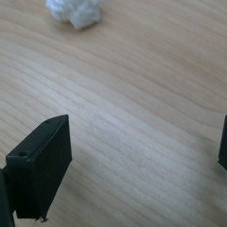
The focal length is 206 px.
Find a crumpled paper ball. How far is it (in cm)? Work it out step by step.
Location: (73, 12)
Opposite edges: (51, 14), (100, 14)
Span in the image = 100 - 51 = 49 px
Real span ≈ 3.3 cm
Depth = focal length · real span / span in the image = 206 · 3.3 / 49 = 13.9 cm
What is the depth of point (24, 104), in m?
0.129
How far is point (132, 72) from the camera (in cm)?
13.6
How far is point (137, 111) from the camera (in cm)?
12.5
